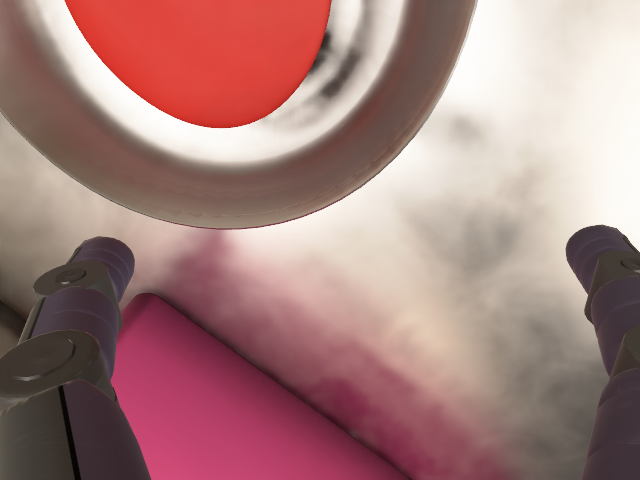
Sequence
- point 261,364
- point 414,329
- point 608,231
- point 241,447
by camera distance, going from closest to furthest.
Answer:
1. point 608,231
2. point 241,447
3. point 414,329
4. point 261,364

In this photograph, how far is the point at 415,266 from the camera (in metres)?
0.249

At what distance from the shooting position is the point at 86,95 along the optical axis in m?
0.204

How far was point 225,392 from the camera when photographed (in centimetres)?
25.4

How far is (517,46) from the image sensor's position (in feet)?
0.640

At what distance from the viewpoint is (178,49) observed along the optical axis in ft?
0.514

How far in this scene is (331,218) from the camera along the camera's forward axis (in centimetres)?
23.9

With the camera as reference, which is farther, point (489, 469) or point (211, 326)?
point (489, 469)

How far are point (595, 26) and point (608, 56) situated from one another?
15 mm

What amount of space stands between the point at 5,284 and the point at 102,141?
14.0cm

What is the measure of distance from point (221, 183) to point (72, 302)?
0.390 feet

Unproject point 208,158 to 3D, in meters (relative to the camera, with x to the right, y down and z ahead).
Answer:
(-0.054, -0.040, 0.215)

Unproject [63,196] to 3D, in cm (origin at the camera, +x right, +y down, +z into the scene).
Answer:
(-14.2, -2.4, 24.5)

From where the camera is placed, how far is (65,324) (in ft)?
0.307

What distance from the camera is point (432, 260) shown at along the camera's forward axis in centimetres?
24.6

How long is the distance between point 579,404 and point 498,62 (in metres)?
0.224

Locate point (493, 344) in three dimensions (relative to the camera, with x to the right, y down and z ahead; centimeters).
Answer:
(10.6, 6.4, 27.0)

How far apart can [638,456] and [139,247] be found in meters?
0.246

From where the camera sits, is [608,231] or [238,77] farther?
[238,77]

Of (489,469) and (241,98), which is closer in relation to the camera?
(241,98)

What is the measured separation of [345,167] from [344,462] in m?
0.199

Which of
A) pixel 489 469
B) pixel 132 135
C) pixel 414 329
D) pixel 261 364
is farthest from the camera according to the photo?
pixel 489 469

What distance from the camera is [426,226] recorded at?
0.779 feet
